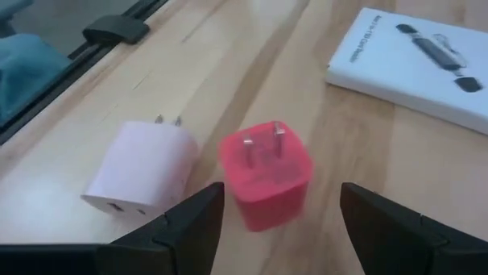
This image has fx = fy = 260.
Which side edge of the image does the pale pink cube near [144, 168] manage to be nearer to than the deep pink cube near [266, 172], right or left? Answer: Left
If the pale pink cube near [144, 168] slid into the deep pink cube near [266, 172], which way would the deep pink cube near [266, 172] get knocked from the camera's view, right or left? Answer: Right
